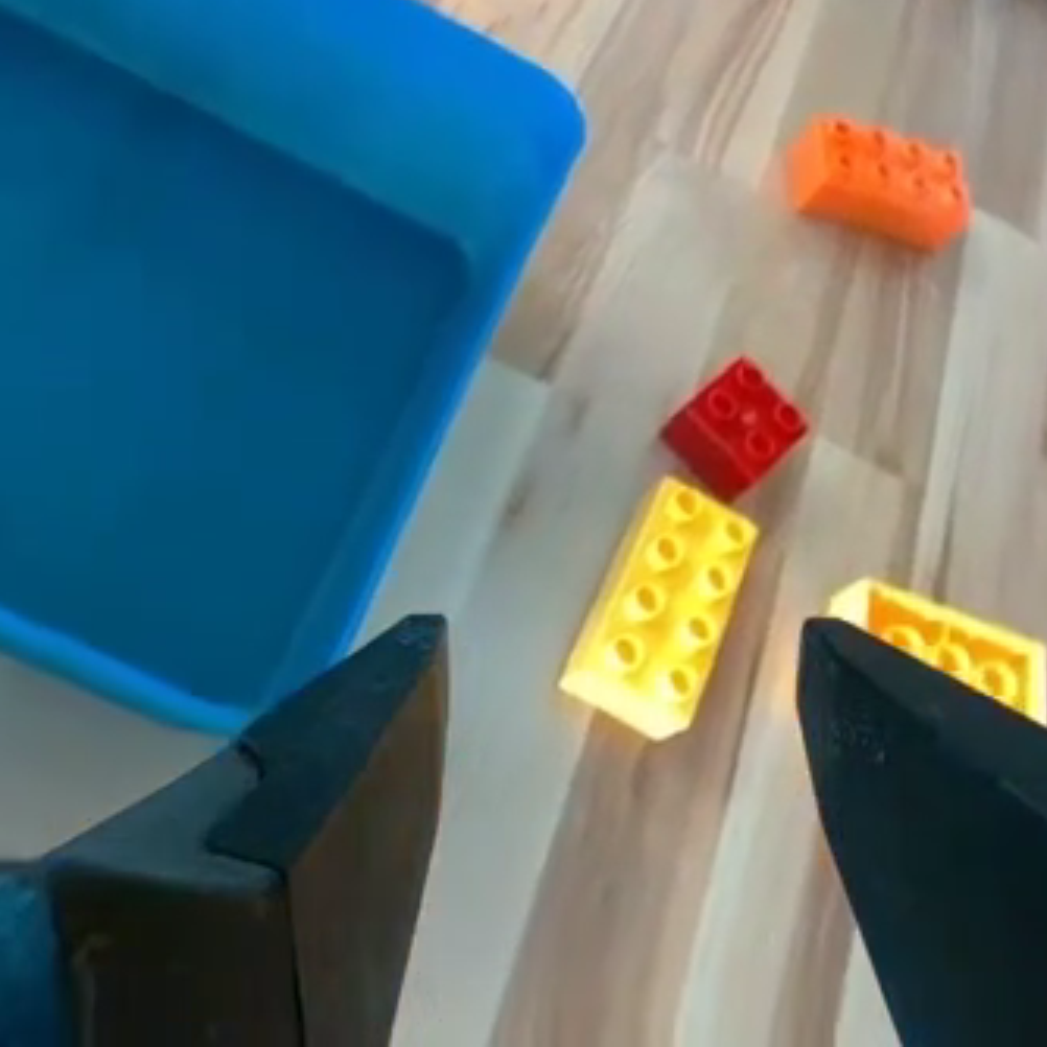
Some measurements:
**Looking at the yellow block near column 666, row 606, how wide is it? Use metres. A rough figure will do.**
0.03 m

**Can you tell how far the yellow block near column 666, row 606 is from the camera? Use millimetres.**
268 mm

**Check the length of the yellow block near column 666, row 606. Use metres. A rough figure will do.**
0.07 m

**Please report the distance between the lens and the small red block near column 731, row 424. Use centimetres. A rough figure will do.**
30 cm

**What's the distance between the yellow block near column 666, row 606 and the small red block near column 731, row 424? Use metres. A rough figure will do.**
0.07 m

